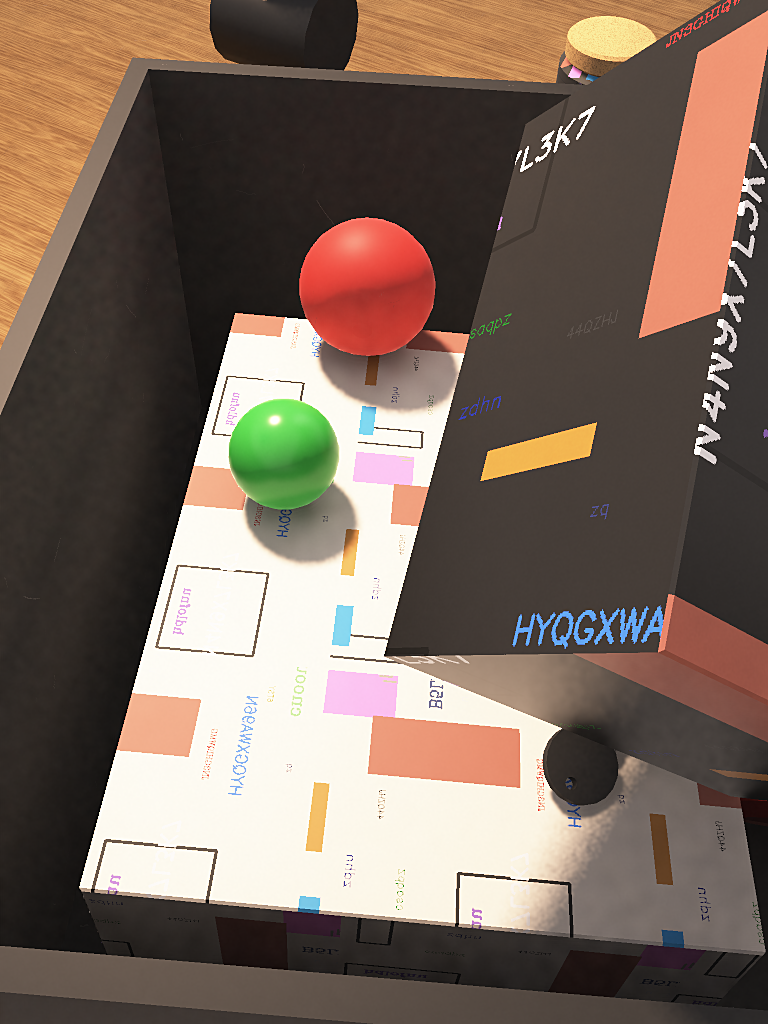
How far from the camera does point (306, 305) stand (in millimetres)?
451

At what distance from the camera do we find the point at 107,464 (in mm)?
455

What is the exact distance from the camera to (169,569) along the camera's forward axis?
0.388m

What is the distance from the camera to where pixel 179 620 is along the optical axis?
373 millimetres

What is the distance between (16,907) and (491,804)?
7.22 inches

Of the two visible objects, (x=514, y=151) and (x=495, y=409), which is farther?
(x=514, y=151)

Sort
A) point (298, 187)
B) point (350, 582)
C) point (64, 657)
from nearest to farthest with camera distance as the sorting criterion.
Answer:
point (350, 582), point (64, 657), point (298, 187)

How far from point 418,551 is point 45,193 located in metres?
1.743

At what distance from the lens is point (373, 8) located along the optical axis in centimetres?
227.3

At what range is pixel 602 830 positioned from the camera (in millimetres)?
329

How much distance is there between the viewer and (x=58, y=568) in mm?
401

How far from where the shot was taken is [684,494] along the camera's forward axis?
206 millimetres

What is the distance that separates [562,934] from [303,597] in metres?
0.146

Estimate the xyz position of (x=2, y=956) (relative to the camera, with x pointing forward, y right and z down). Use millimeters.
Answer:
(230, -84, 98)

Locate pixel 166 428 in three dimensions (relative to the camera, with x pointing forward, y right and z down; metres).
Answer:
(0.557, -0.116, -0.045)

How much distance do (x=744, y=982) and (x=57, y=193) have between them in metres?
1.726

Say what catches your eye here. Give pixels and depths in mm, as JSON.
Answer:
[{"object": "ball", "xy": [283, 453], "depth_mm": 381}]

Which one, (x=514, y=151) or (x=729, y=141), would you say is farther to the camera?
(x=514, y=151)
